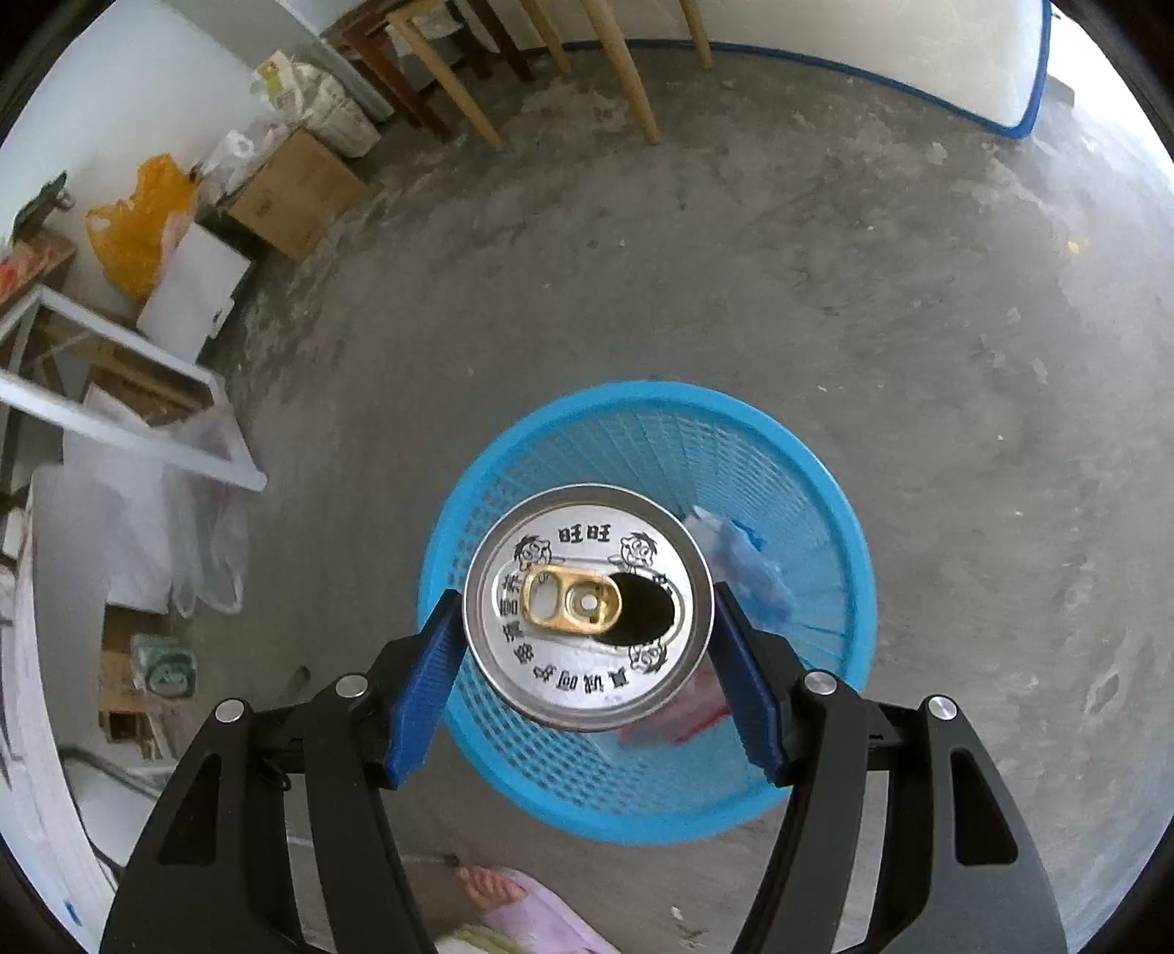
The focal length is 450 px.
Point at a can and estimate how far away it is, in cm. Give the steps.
Position in the image: (588, 588)
Opposite edges: (463, 607), (713, 607)
Size in pixels = 713 − 463 = 250 px
Real size ≈ 5.7 cm
Depth = focal length × real size ÷ size in pixels = 450 × 5.7 ÷ 250 = 10.3 cm
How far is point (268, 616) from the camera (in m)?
0.649
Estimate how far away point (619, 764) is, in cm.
25.7
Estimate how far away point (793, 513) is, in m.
0.224
